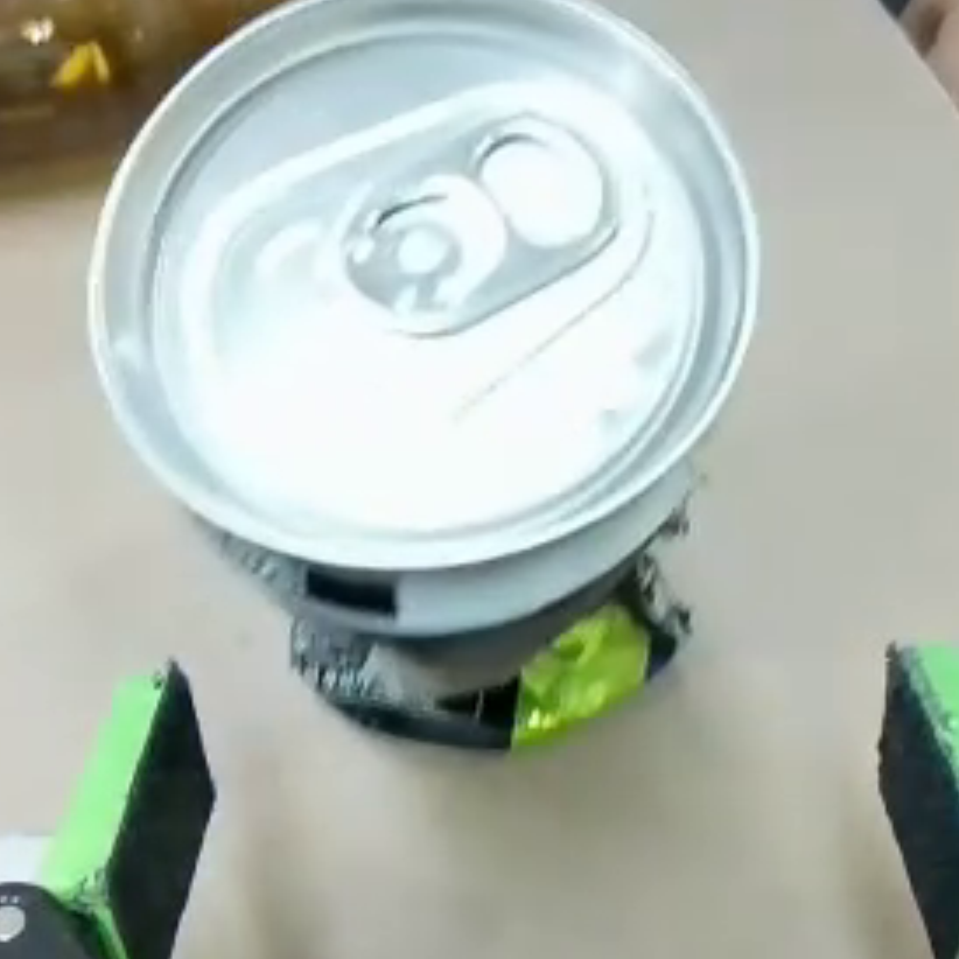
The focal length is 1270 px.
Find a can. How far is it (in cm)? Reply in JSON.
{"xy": [428, 246], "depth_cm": 10.3}
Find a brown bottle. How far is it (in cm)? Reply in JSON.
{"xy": [8, 29], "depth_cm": 22.3}
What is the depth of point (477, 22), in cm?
11.0
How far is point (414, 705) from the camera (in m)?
0.19
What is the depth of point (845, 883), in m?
0.19
